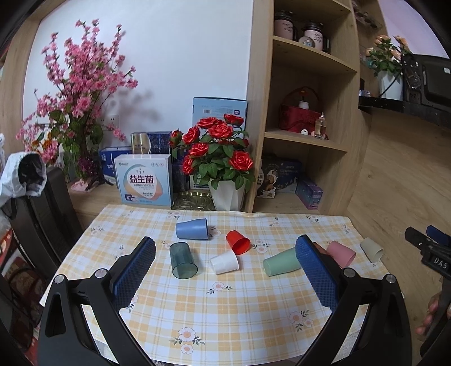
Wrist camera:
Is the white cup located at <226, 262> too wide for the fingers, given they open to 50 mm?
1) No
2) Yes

2) Yes

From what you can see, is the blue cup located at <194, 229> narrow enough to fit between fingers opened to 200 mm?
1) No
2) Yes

2) Yes

